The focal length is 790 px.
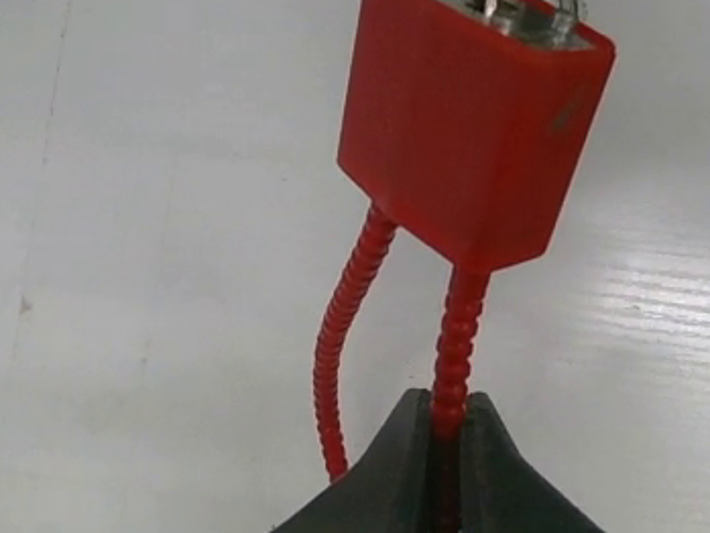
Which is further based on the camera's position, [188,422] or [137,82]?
[137,82]

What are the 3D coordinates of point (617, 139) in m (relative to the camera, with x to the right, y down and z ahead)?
(0.073, -0.035, 0.214)

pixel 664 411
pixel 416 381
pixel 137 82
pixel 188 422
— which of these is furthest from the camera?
pixel 137 82

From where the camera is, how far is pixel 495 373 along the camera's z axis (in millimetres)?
217

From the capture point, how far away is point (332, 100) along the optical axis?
0.798 feet

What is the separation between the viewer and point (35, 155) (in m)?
0.275

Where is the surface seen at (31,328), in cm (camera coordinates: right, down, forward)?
(-10.3, 2.0, 26.8)

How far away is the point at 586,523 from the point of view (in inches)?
3.27

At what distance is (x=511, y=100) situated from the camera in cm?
9.0

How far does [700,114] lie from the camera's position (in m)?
0.207

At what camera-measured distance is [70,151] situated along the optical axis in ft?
0.890

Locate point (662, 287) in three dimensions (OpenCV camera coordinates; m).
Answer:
(0.083, 0.006, 0.205)

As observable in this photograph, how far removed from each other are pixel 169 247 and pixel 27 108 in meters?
0.072

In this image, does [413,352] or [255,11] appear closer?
[413,352]

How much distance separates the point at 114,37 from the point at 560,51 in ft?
0.700

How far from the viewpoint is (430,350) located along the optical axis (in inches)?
8.80

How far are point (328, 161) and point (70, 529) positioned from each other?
0.139m

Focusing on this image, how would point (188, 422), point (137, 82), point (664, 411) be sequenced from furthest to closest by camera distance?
point (137, 82), point (188, 422), point (664, 411)

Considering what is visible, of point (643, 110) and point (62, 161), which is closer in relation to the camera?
point (643, 110)

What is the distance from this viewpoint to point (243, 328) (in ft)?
0.799

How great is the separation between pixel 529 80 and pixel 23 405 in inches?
8.90

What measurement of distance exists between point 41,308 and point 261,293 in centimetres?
7.6

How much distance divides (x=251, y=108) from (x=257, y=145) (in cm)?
1.2
